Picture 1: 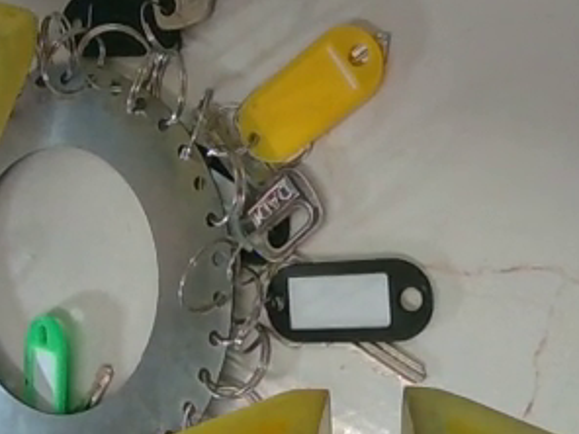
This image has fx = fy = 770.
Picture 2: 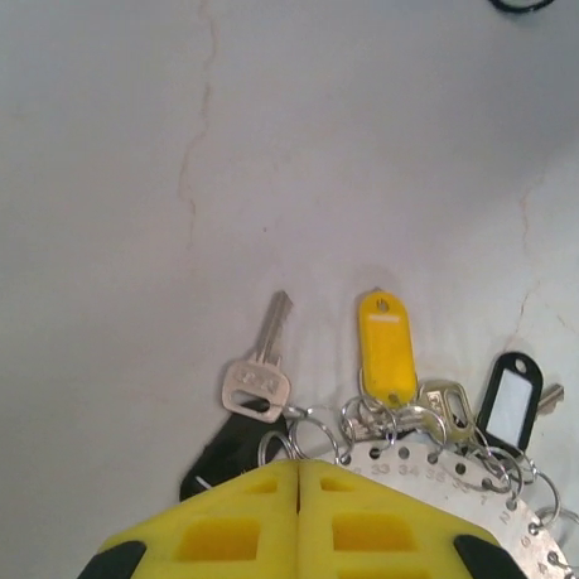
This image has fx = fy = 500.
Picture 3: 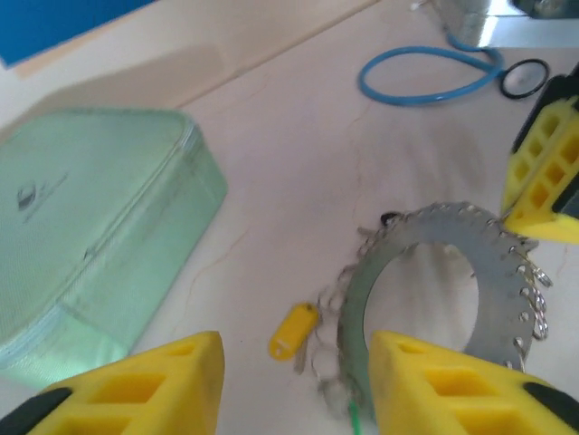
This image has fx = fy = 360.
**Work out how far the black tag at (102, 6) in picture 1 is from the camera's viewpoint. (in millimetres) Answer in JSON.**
{"value_mm": 247}

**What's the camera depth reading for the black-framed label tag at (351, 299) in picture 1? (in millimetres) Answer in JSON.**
{"value_mm": 209}

